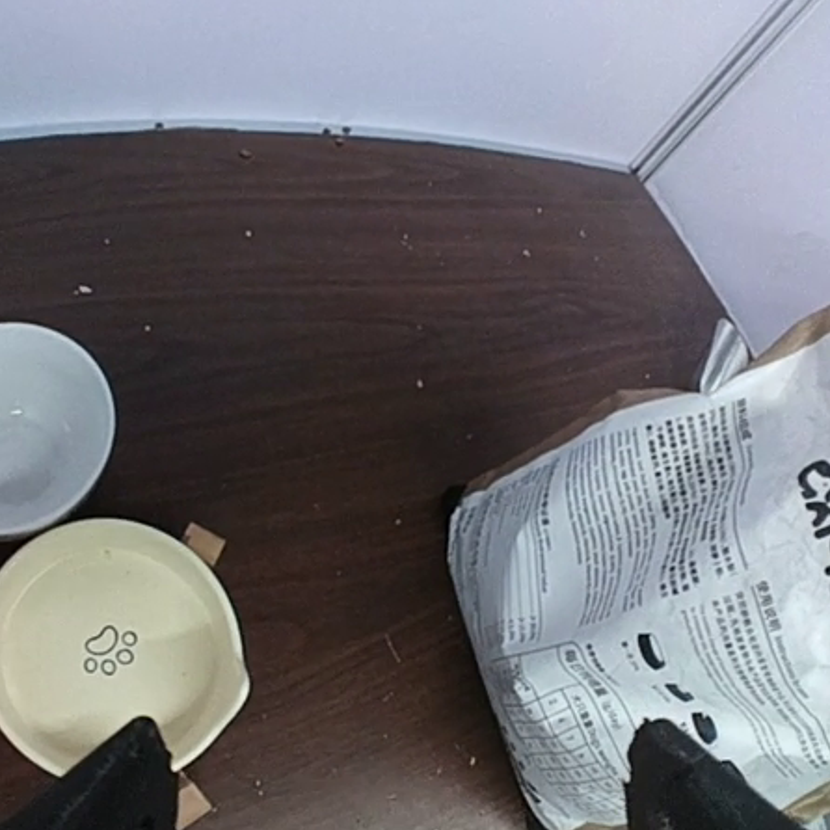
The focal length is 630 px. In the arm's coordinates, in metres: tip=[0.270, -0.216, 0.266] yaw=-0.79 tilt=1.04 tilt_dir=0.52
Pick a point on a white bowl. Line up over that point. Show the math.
White bowl: pixel (4, 415)
Where the gripper would land: (208, 765)
Gap right in the picture ≈ -0.145 m
Gap up in the picture ≈ 0.163 m
Picture right, in the arm's axes = (cos(yaw), sin(yaw)) = (cos(-0.79), sin(-0.79)) = (0.704, -0.710)
Picture up, in the arm's axes = (-sin(yaw), cos(yaw)) = (0.710, 0.704)
Move = gap right × picture right + gap up × picture up = -0.145 × (0.704, -0.710) + 0.163 × (0.710, 0.704) = (0.014, 0.218) m
Goal = tip + move = (0.270, -0.216) + (0.014, 0.218) = (0.284, 0.002) m
Distance to move = √(0.014² + 0.218²) = 0.218 m
Lined up before moving (within 0.02 m)? 0.218 ≥ 0.02, so no
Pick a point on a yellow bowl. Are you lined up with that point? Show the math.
Yellow bowl: pixel (108, 626)
Where the gripper would land: (208, 765)
Gap right in the picture ≈ -0.061 m
Gap up in the picture ≈ 0.062 m
Picture right, in the arm's axes = (cos(yaw), sin(yaw)) = (cos(-0.79), sin(-0.79)) = (0.704, -0.710)
Picture up, in the arm's axes = (-sin(yaw), cos(yaw)) = (0.710, 0.704)
Move = gap right × picture right + gap up × picture up = -0.061 × (0.704, -0.710) + 0.062 × (0.710, 0.704) = (0.001, 0.087) m
Goal = tip + move = (0.270, -0.216) + (0.001, 0.087) = (0.271, -0.129) m
Distance to move = √(0.001² + 0.087²) = 0.087 m
Lined up (within 0.02 m)? 0.087 ≥ 0.02, so no
